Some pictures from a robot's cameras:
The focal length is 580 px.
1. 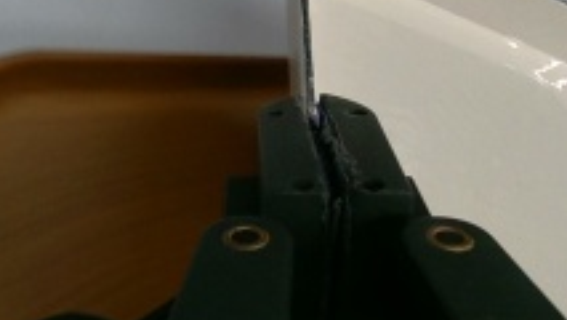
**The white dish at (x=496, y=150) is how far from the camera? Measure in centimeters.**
19.4

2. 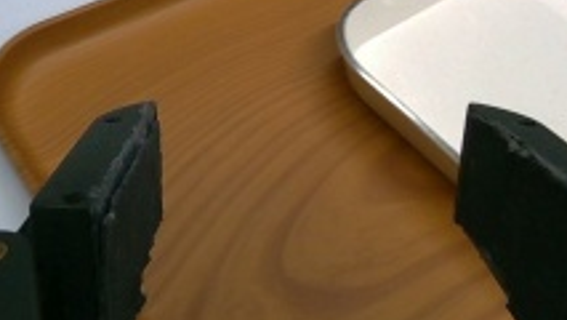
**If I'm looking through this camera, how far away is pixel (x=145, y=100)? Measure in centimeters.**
20.6

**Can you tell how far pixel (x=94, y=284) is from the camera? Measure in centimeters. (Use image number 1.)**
14.7

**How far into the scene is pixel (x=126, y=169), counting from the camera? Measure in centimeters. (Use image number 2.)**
8.0

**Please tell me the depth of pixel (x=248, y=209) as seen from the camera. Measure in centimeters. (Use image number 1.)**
8.8

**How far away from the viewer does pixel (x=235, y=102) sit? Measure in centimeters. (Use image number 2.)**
21.1

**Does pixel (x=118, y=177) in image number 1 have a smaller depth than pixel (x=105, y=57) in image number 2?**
yes

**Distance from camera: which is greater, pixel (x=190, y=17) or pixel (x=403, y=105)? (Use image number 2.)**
pixel (x=190, y=17)

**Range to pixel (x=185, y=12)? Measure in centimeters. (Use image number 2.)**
23.6

